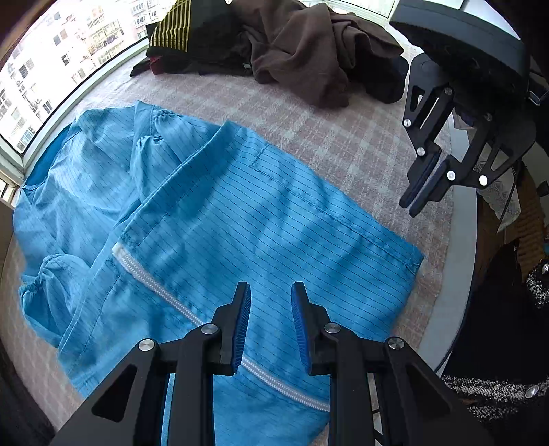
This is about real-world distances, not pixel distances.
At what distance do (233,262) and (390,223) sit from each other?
16.7 cm

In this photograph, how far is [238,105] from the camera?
0.24 metres

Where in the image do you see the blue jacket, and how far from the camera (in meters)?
(213, 219), 0.182 meters

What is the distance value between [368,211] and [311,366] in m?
0.18

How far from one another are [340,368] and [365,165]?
0.745 ft

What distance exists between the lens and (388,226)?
0.659ft

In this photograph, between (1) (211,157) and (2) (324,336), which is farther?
(1) (211,157)

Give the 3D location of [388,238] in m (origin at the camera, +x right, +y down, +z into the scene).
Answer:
(0.109, 0.007, 0.175)

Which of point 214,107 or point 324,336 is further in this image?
point 214,107

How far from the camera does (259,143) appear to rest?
208 millimetres

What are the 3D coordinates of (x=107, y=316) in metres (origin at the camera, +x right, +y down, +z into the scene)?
(-0.153, 0.079, 0.143)

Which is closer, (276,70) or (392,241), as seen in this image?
(392,241)

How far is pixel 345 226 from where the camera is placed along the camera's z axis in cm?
17.8

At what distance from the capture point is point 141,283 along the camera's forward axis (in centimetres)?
15.4

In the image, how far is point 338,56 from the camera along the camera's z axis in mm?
200

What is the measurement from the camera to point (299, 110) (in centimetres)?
24.4

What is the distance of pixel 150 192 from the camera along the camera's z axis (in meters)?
0.18

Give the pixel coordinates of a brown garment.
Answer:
(302, 47)

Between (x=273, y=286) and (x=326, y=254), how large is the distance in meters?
0.05
